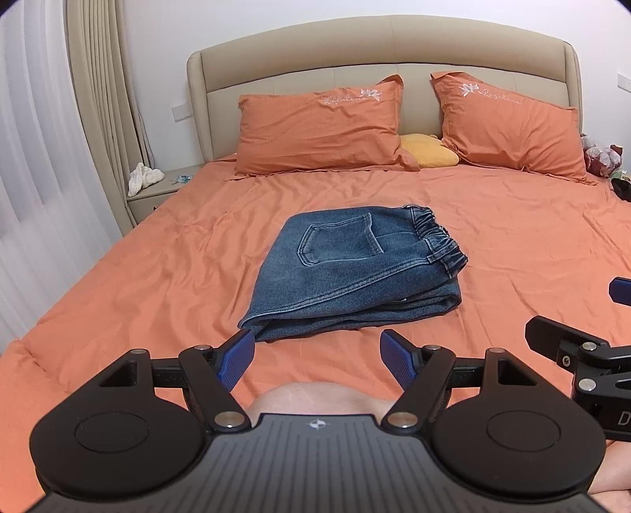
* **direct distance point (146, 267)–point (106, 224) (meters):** 0.868
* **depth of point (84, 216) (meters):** 1.023
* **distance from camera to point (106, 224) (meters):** 1.152
